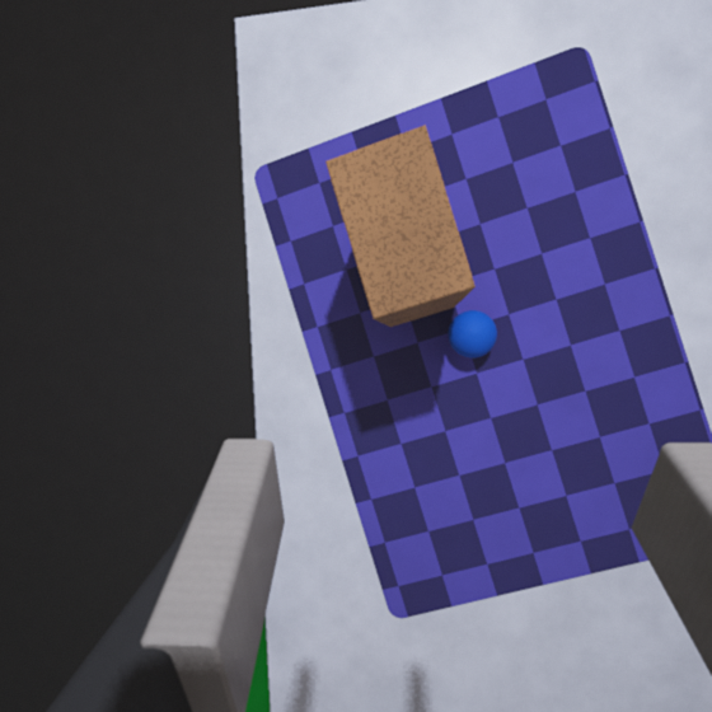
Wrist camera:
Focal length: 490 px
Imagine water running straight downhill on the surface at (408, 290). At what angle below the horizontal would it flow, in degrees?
approximately 0 deg
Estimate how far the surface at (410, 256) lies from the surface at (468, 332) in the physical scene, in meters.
approximately 0.149 m
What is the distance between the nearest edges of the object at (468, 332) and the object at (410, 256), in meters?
approximately 0.008 m
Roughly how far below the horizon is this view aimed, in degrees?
approximately 82 deg
